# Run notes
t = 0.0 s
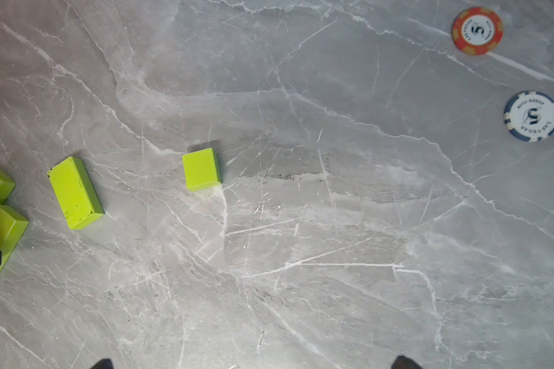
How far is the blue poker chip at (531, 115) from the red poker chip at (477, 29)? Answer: 8.4 centimeters
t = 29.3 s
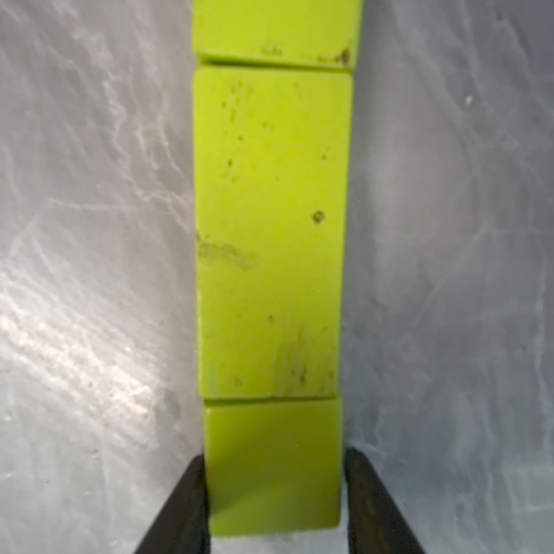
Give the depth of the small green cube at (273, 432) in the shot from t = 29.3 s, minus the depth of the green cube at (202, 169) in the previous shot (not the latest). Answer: -17.4 centimeters
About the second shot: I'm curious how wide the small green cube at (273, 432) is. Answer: 3.0 centimeters
